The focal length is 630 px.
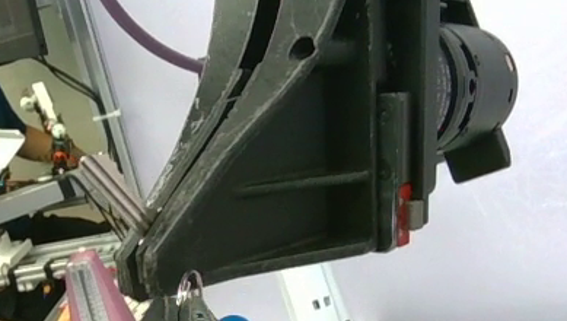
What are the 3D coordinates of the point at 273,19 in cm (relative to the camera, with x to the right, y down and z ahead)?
(-0.4, -4.4, 20.6)

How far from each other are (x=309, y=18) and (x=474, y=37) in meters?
0.11

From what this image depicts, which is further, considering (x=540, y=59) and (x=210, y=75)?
(x=540, y=59)

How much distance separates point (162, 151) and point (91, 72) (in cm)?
13.8

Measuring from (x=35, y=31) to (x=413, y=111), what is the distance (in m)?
0.54

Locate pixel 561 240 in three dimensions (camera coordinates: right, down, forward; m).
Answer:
(0.348, 0.104, 0.855)

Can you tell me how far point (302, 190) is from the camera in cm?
19.6

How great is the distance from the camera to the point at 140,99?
2.696 ft

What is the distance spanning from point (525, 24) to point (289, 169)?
2.180 ft

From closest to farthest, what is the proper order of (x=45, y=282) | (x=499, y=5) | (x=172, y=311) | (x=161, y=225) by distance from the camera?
(x=172, y=311) → (x=161, y=225) → (x=499, y=5) → (x=45, y=282)

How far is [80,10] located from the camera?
780mm

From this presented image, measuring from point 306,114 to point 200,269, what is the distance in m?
0.06

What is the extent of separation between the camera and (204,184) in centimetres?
16.7

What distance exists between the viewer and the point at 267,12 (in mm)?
204

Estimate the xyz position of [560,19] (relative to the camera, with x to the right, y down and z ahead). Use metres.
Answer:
(0.303, -0.153, 0.779)

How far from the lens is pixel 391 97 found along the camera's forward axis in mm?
199

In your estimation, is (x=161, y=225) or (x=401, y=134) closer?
(x=161, y=225)

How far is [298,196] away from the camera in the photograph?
0.644ft

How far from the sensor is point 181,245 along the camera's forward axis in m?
0.16

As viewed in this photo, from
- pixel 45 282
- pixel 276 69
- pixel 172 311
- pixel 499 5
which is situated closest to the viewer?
pixel 172 311

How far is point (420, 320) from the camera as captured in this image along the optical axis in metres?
0.90

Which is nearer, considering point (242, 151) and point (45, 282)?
point (242, 151)

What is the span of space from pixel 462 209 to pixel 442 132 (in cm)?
63.6
